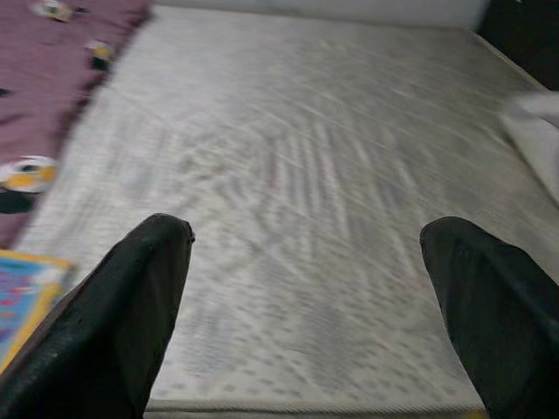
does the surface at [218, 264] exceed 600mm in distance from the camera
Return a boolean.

False

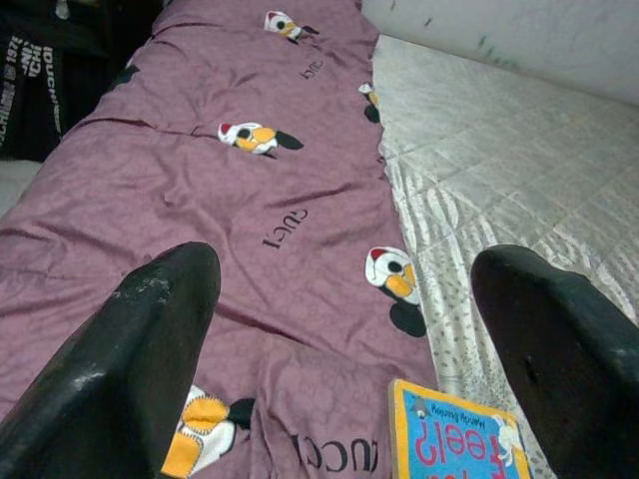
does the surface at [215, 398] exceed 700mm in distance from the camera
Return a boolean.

False

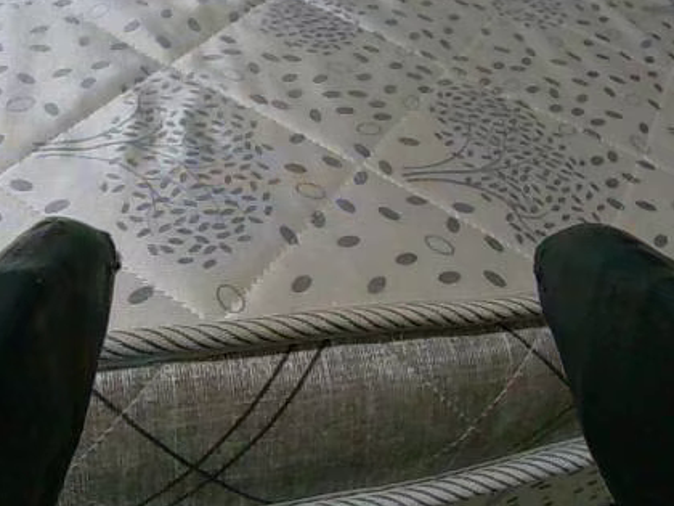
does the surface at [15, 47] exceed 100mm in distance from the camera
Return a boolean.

True

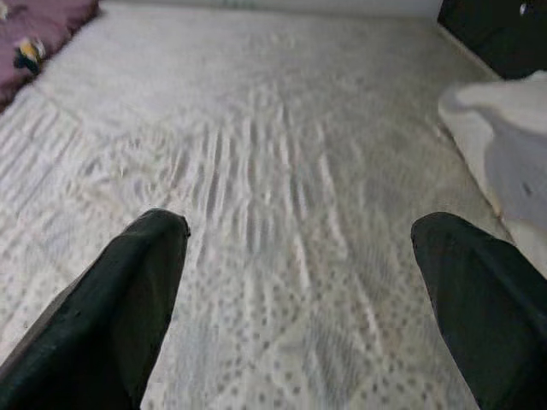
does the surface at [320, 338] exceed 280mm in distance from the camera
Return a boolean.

True

